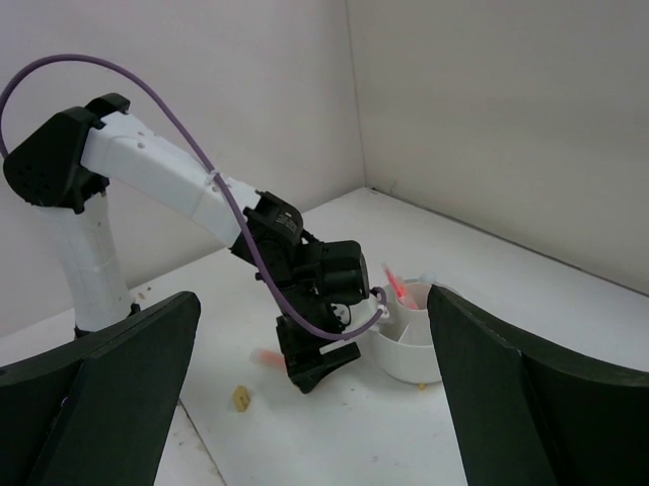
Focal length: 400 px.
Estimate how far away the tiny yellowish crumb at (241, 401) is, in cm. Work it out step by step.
True span ≈ 3.7 cm
Edge pixels: (241, 385), (241, 411)
Span in the image = 411 − 385 = 26 px
Depth = focal length × true span / span in the image = 400 × 3.7 / 26 = 56.9 cm
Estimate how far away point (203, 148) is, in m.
0.885
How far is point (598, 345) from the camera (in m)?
0.598
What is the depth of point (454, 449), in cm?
49.1
